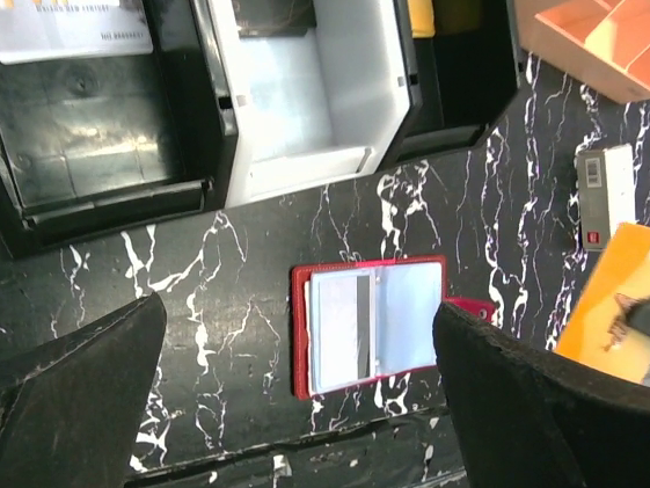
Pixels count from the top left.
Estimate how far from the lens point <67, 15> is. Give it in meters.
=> 0.253 meters
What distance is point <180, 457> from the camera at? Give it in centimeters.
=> 30.9 centimeters
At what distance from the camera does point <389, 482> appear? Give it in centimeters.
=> 41.7 centimeters
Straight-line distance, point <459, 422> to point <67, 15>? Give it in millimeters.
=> 288 millimeters
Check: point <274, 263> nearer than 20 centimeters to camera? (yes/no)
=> no
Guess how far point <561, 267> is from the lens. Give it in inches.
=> 21.0 inches
